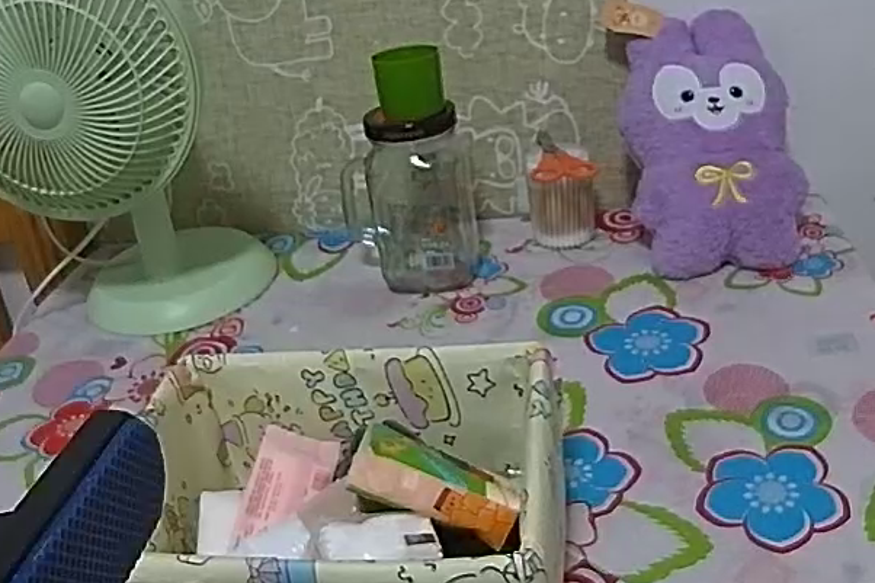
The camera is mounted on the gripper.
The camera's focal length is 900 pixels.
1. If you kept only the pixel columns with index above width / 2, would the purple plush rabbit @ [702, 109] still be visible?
yes
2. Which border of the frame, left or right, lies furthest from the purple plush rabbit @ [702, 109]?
left
